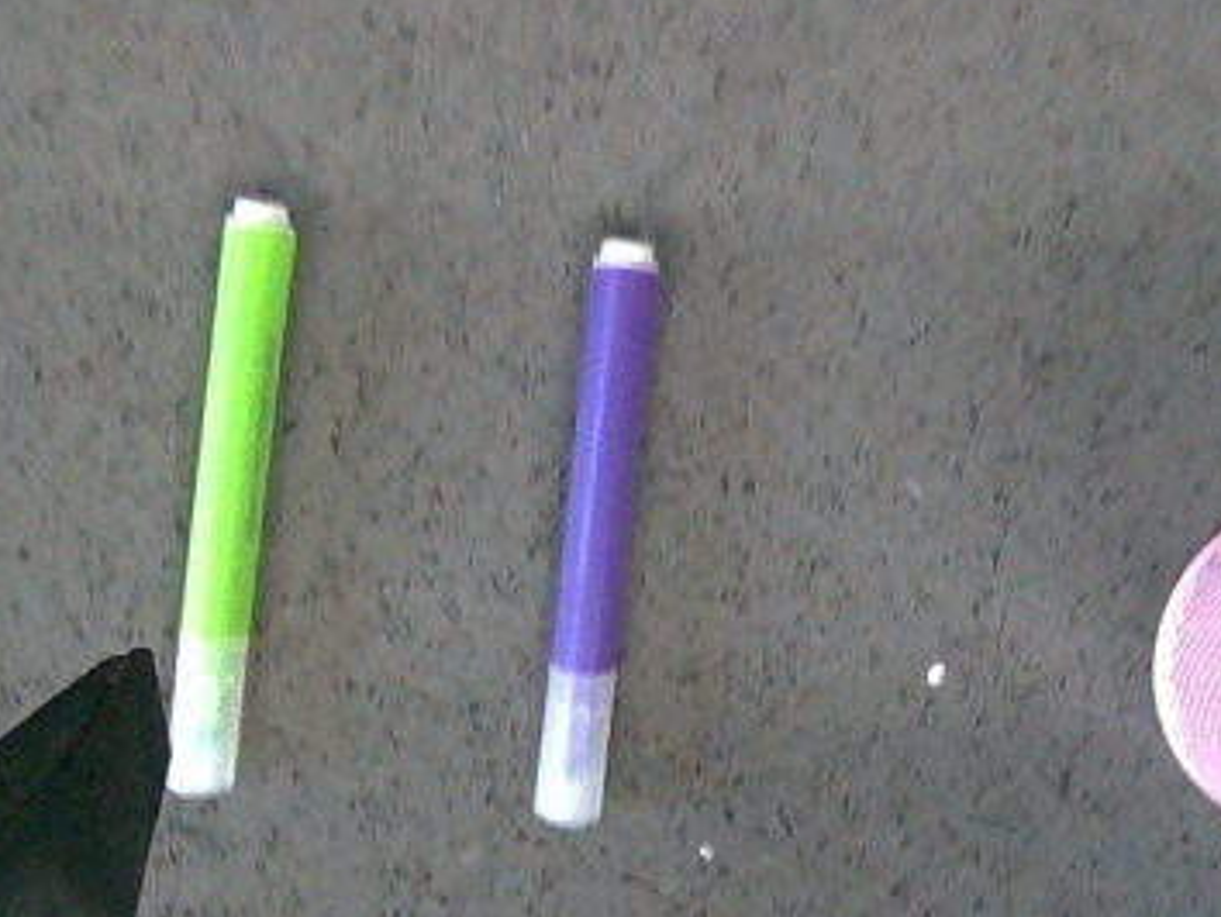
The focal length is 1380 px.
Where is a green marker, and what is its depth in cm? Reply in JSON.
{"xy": [256, 229], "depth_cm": 29.7}
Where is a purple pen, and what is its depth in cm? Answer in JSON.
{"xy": [626, 277], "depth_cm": 30.5}
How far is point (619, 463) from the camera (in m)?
0.31
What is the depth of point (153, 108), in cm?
30.8
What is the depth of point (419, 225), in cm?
31.3
